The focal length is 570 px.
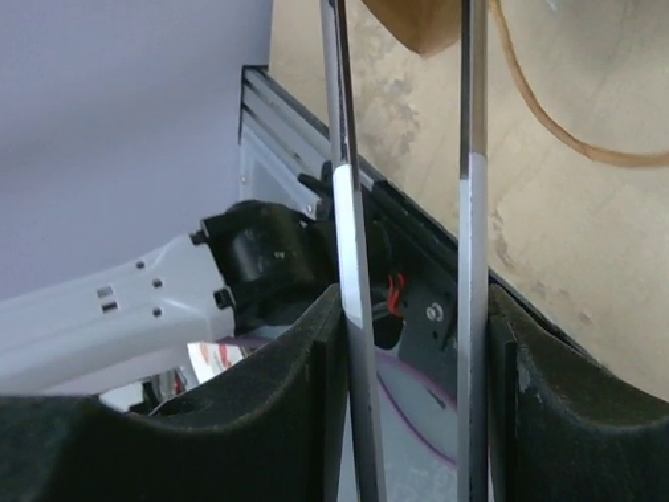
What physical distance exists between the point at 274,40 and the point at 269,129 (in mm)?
94

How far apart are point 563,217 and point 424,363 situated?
192 millimetres

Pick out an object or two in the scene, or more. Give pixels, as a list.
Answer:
- cord handle (645,158)

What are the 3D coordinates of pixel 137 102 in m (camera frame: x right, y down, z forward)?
(-0.202, -0.155, 0.627)

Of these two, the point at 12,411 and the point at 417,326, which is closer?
the point at 12,411

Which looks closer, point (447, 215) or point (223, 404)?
point (223, 404)

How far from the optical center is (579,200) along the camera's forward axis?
31.0 centimetres

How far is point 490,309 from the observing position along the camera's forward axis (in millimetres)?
120

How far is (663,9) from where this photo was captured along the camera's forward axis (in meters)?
0.244

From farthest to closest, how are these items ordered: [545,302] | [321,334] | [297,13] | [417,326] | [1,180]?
[1,180] > [297,13] > [417,326] > [545,302] > [321,334]

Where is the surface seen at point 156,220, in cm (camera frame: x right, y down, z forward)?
(-20.8, -3.7, 72.3)

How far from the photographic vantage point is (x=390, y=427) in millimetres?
535

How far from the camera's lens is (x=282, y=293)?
1.286ft

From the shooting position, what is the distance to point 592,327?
32.0cm

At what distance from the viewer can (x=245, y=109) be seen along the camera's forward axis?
68.1cm

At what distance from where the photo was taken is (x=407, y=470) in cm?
52.8

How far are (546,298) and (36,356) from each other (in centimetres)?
30.2

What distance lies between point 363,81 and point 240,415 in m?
0.433
